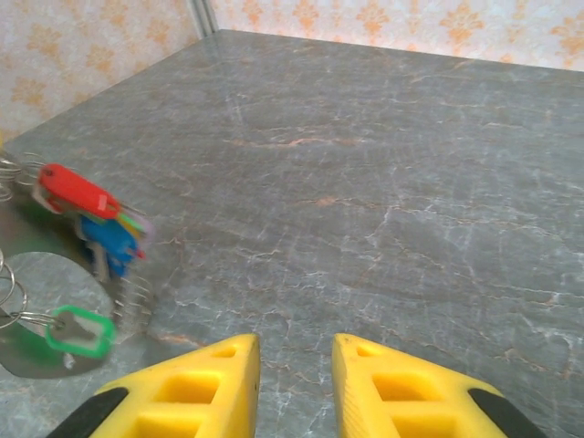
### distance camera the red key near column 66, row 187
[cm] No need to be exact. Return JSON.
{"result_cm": 20}

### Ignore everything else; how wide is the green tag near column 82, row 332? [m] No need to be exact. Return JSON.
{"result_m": 0.02}

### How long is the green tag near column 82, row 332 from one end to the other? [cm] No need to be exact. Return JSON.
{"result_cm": 3}

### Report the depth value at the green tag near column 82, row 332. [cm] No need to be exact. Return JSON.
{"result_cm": 19}

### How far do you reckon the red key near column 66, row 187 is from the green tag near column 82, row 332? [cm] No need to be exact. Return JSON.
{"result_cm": 8}

